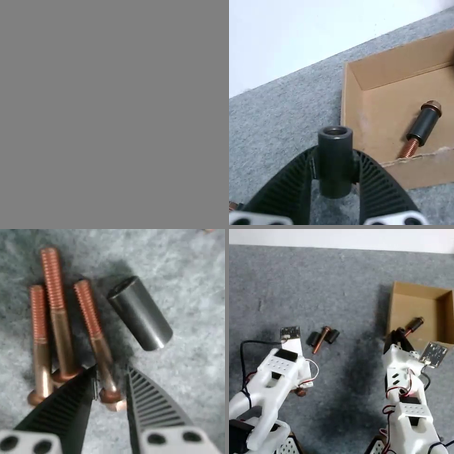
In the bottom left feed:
> How wide do my fingers need to spread to hold the loose black sleeve at (140,313)?
Probably around 17mm.
> Distance of the loose black sleeve at (140,313) from the lens?
Roughly 99mm from the viewpoint.
